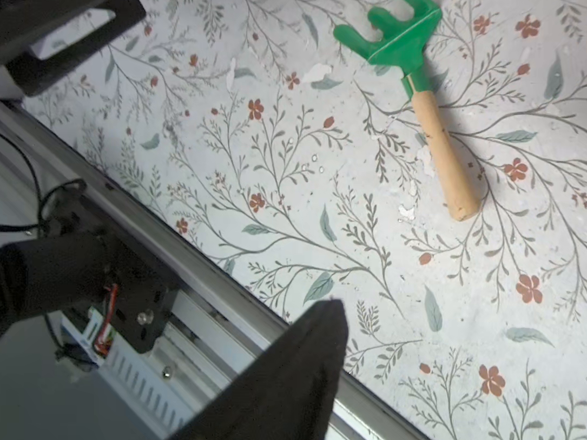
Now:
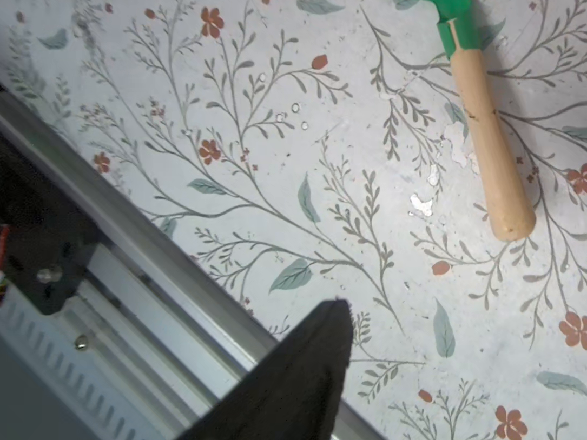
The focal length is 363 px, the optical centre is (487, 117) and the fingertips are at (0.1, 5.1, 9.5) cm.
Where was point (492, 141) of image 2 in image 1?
[442, 151]
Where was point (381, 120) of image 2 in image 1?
[373, 155]
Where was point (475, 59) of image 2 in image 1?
[426, 98]
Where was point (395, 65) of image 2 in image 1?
[379, 114]
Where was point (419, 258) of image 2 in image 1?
[409, 254]
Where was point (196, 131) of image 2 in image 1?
[247, 189]
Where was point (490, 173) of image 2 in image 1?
[443, 174]
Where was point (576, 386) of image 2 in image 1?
[536, 335]
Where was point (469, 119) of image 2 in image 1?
[428, 140]
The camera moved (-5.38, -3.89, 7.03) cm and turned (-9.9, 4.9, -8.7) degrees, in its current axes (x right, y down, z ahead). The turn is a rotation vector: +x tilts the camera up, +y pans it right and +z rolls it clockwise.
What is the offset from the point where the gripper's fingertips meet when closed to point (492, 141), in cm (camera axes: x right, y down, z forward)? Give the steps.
In image 1: (442, 151)
Lens distortion: small
With the camera's turn undone = (442, 151) rotated by (9.9, -4.9, 8.7) degrees = (410, 79)
Shift in x = 410 − 492 = -82 px
Pixels from centre = 410 − 487 = -77 px
Depth = (focal length × move right − pixels from centre × move ahead) / shift = (363 × (-5.38) − (-77) × 7.03) / (-82) = (-1952.94 − (-541.31)) / (-82) = -1411.63 / (-82) = 17.2 cm
Right of the camera = (x − centre x) × depth / focal length = (492 − 487) × 17.2 / 363 = 0.2 cm
Down from the camera = (y − centre y) × depth / focal length = (141 − 117) × 17.2 / 363 = 1.1 cm
Offset = (right, down, depth) − fingertips = (0.2, 1.1, 17.2) − (0.1, 5.1, 9.5) = (0.1, -4.0, 7.7) cm
Between the fingers? no
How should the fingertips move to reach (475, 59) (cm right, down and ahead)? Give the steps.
In image 1: (426, 98)
Lens distortion: small
With the camera's turn undone = (426, 98) rotated by (9.9, -4.9, 8.7) degrees = (400, 21)
Shift in x = 400 − 475 = -75 px
Pixels from centre = 400 − 487 = -87 px
Depth = (focal length × move right − pixels from centre × move ahead) / shift = (363 × (-5.38) − (-87) × 7.03) / (-75) = (-1952.94 − (-611.61)) / (-75) = -1341.33 / (-75) = 17.9 cm
Right of the camera ≈ -0.6 cm
Down from the camera ≈ -2.7 cm
Offset = (right, down, depth) − fingertips = (-0.6, -2.7, 17.9) − (0.1, 5.1, 9.5) = (-0.7, -7.8, 8.4) cm
Between the fingers? no
